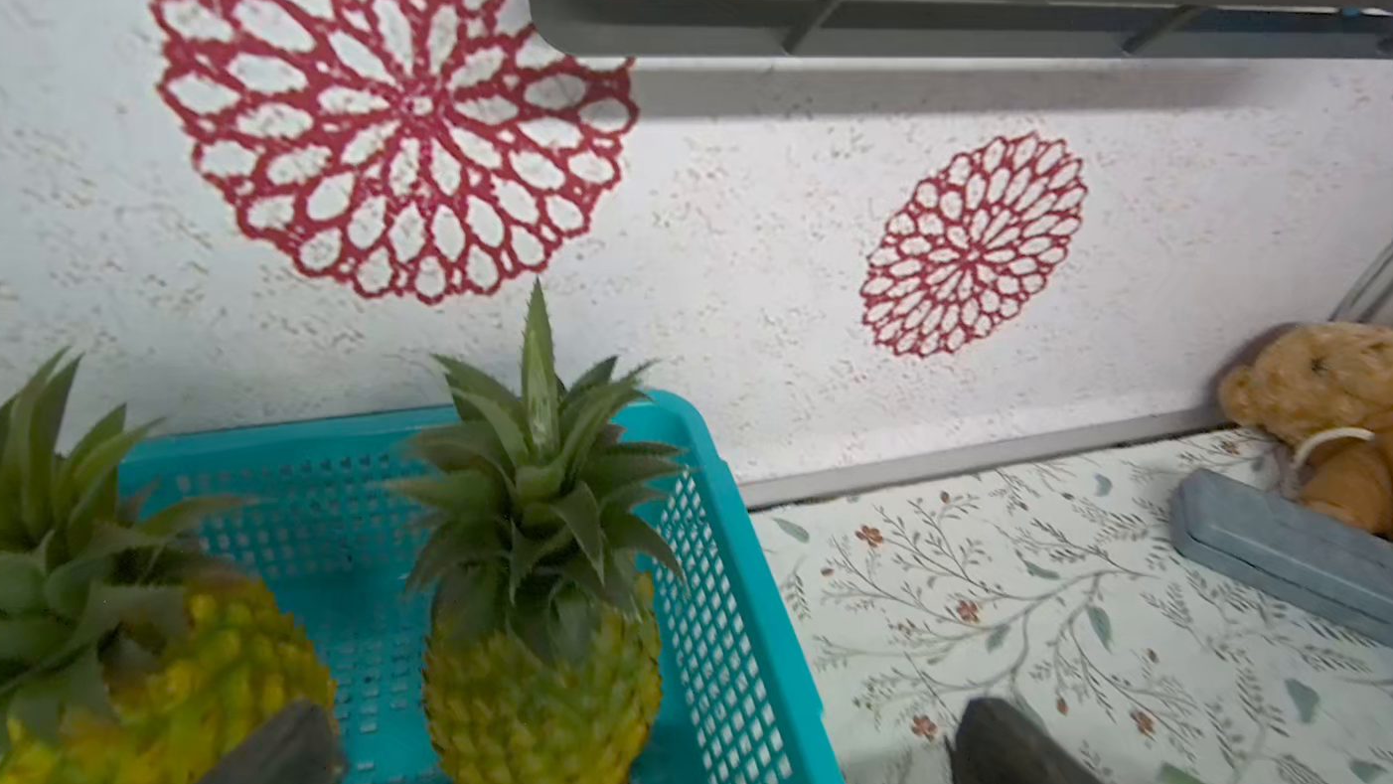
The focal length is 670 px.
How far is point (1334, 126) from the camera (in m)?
0.468
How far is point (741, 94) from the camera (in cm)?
33.9
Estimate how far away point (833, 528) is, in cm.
47.9
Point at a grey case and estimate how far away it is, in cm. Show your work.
Position in the image: (1247, 533)
Edges: (1309, 610), (1345, 525)
Apparent span = √((1345 - 1309)² + (610 - 525)²) = 92 px
Actual span ≈ 6.3 cm
Depth = focal length × actual span / apparent span = 670 × 6.3 / 92 = 45.9 cm
